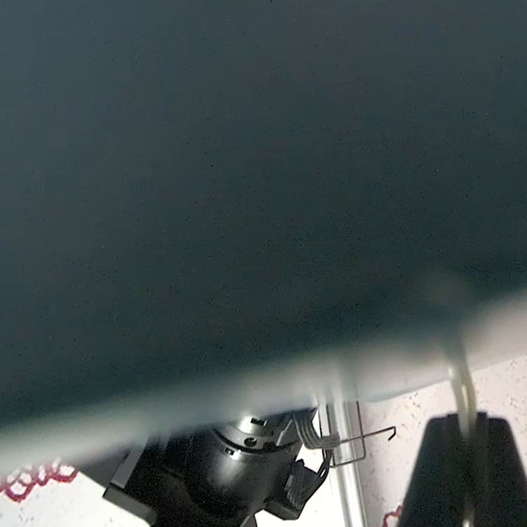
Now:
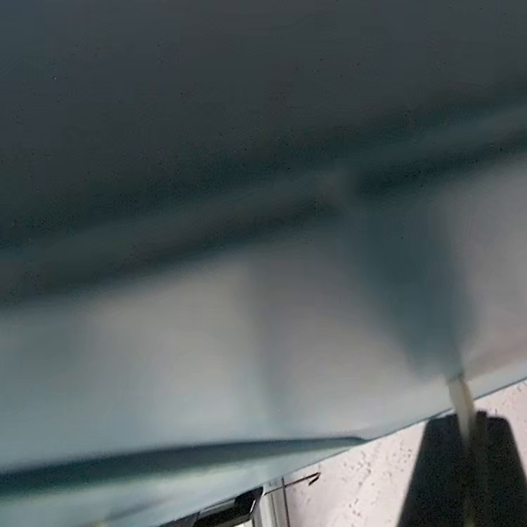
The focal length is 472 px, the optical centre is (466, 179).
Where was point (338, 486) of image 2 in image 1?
[400, 380]
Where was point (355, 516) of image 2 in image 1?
[415, 408]
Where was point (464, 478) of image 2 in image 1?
on the gripper
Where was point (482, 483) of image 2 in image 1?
on the gripper
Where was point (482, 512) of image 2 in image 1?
on the gripper
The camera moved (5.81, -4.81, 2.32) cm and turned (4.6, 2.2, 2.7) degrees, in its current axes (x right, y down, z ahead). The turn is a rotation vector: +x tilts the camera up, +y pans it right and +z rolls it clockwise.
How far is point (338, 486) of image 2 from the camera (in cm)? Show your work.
Match in image 1: (400, 380)
Lens distortion: small, but non-square pixels can throw off triangulation
Estimated depth: about 57.5 cm
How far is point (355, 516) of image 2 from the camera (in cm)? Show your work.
Match in image 1: (415, 408)
Lens distortion: small, but non-square pixels can throw off triangulation
Estimated depth: about 56.8 cm
